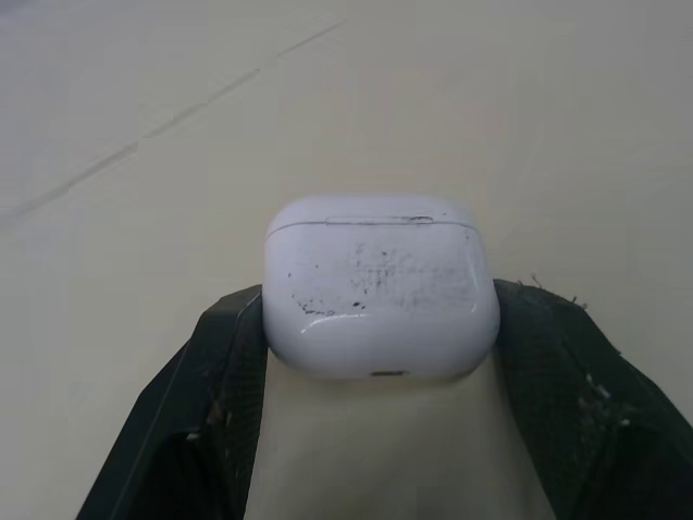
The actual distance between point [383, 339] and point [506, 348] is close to 0.026 m.
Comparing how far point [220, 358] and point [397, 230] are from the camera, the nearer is point [220, 358].
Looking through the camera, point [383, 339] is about 0.081 m away.
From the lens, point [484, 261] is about 0.090 m away.
